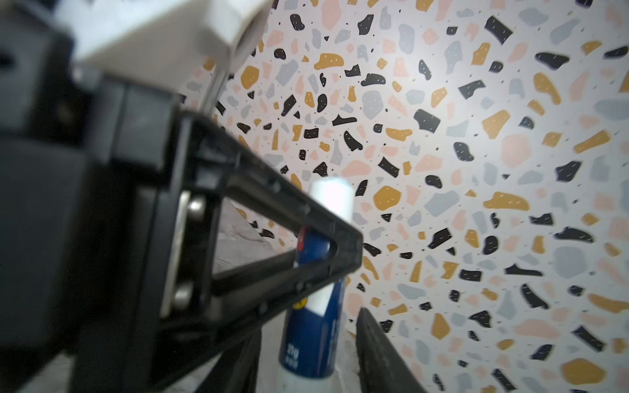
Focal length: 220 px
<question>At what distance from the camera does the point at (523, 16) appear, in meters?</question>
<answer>roughly 0.417 meters</answer>
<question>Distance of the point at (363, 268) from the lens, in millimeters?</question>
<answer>roughly 603 millimeters</answer>
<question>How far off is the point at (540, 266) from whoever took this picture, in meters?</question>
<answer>roughly 0.451 meters</answer>
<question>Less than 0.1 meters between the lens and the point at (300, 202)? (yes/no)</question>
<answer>yes</answer>
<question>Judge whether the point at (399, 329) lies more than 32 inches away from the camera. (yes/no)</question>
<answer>no</answer>
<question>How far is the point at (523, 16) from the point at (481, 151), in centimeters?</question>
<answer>roughly 23.7 centimeters</answer>
